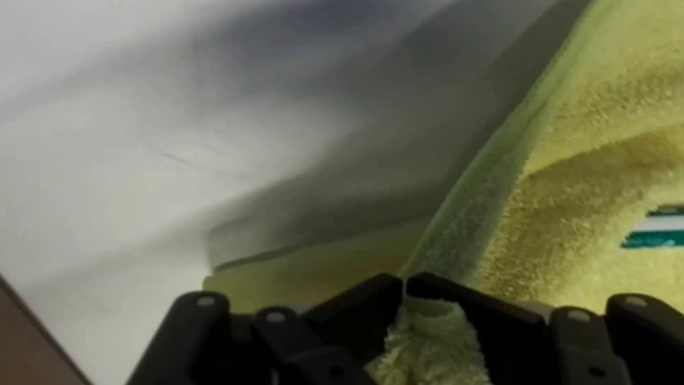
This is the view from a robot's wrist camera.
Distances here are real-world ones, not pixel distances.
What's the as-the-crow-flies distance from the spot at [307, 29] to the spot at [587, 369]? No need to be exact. approx. 6 inches
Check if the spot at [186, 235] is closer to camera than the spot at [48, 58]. no
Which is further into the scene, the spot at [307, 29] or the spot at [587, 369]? the spot at [307, 29]
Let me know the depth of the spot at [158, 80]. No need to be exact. approx. 8 inches
